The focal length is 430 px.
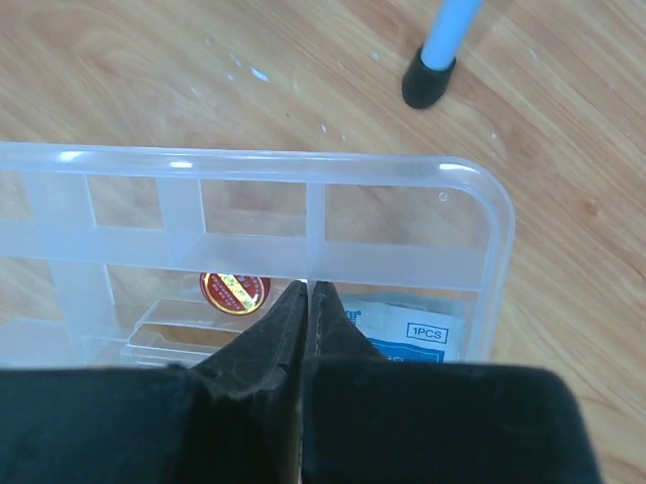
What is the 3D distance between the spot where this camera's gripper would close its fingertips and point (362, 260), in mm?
23

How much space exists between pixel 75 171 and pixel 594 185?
0.23 m

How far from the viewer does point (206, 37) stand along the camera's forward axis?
0.20 metres

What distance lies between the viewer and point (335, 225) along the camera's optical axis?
21.7 centimetres

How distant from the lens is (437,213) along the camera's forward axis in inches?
8.43

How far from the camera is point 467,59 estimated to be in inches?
7.92

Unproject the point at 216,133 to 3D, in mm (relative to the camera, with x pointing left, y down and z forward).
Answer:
(51, -52, 205)

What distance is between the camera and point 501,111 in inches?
8.13

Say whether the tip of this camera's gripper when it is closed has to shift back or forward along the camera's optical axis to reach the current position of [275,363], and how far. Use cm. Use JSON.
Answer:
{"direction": "back", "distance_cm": 6.9}

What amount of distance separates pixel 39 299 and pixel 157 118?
0.368 feet

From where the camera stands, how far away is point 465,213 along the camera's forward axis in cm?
21.3

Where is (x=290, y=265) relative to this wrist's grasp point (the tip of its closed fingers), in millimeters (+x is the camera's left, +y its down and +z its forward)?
(5, -9, 3)

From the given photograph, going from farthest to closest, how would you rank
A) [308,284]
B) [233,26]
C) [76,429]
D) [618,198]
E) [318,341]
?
1. [618,198]
2. [233,26]
3. [308,284]
4. [318,341]
5. [76,429]

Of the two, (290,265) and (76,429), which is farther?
(290,265)

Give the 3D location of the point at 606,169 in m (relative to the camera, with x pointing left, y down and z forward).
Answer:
(-0.141, -0.036, 0.214)

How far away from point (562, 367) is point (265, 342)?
0.21 m

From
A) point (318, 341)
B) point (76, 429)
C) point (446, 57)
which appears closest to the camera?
point (76, 429)

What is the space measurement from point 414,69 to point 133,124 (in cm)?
13.1

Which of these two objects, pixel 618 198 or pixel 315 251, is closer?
pixel 315 251

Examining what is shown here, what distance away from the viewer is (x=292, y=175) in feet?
0.48

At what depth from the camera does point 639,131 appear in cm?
21.0

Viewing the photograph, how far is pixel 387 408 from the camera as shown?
32 mm

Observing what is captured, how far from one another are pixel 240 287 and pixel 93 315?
0.07 m

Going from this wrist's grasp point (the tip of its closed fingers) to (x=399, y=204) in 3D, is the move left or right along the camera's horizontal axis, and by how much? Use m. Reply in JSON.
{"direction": "right", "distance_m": 0.044}

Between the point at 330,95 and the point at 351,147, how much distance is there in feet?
0.09

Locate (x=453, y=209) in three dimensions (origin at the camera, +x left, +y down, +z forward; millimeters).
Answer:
(-64, -16, 213)

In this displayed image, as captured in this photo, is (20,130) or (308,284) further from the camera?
(20,130)
